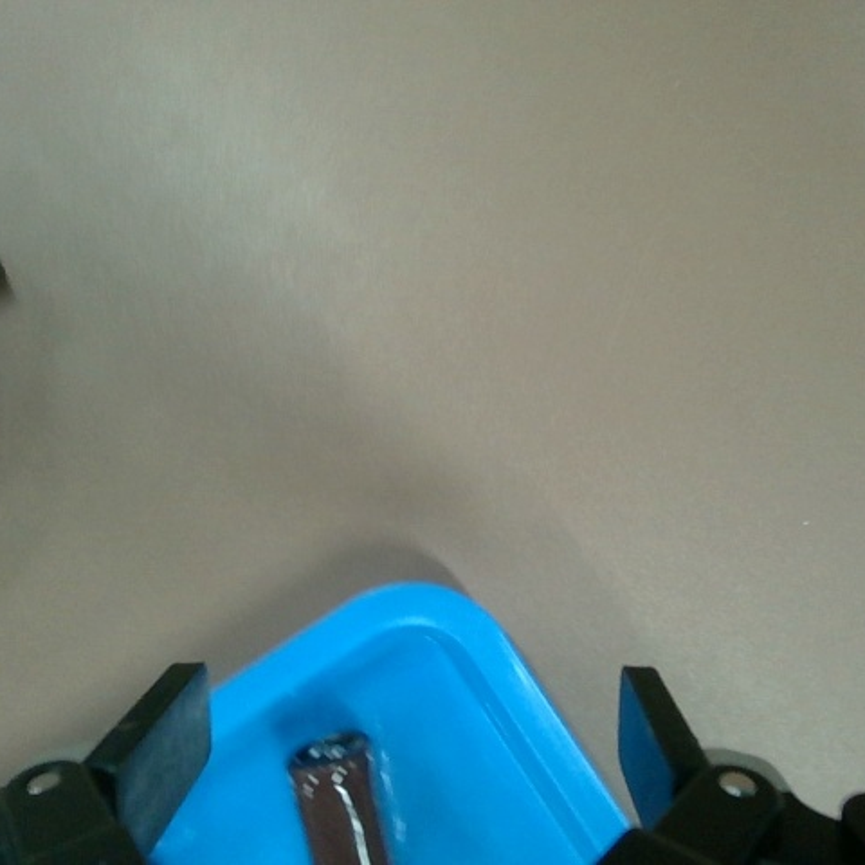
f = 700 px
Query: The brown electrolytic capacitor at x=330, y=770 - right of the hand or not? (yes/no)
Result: No
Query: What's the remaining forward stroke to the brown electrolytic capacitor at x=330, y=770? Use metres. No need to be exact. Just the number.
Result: 0.06
